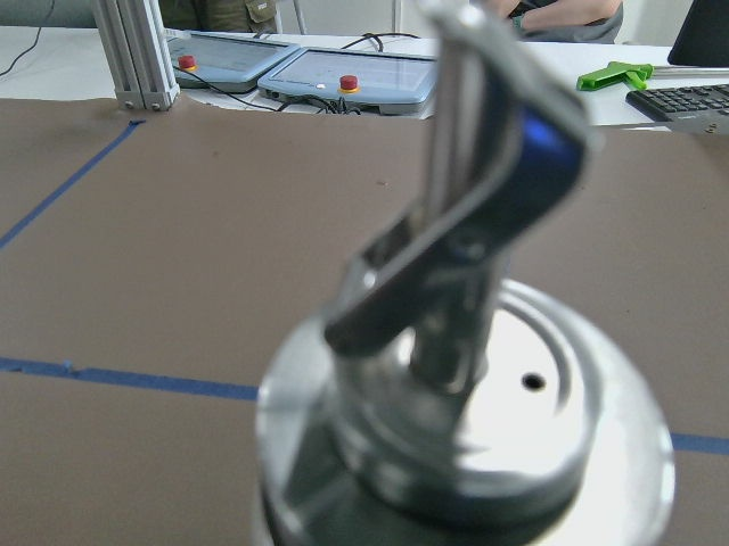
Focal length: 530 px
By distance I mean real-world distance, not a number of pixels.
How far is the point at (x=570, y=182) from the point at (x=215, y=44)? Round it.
The distance is about 1.13 m.
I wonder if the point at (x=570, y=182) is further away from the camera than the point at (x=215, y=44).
nope
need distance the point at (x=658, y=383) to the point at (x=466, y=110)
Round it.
It's about 0.28 m.
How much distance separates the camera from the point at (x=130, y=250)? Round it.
Looks like 0.41 m.
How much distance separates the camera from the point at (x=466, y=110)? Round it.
About 0.10 m from the camera.
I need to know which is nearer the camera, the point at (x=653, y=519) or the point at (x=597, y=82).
The point at (x=653, y=519) is closest.
